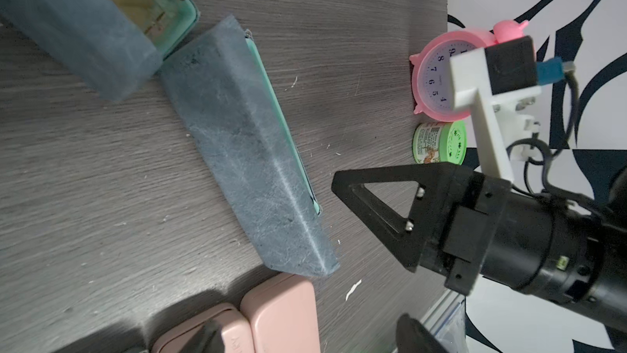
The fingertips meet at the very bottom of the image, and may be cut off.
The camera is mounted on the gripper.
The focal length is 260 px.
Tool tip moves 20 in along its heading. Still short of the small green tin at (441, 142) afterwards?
No
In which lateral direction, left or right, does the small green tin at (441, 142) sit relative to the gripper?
Right
